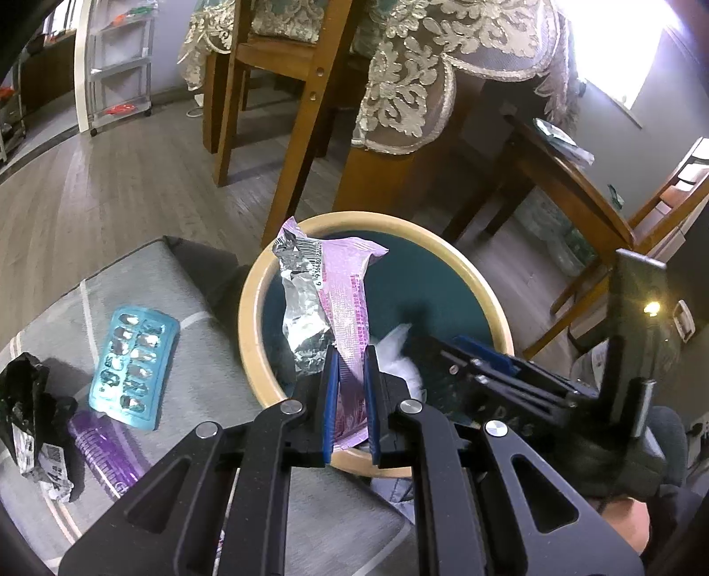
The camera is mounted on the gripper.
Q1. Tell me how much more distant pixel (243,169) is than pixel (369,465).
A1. 57.7 centimeters

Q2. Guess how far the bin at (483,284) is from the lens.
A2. 28.1 centimeters

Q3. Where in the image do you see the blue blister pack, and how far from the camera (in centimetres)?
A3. (133,366), 15.4 centimeters

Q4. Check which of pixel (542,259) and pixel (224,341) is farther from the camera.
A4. pixel (542,259)

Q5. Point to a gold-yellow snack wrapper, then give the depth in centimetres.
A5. not in frame

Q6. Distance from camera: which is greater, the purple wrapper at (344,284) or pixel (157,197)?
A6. pixel (157,197)

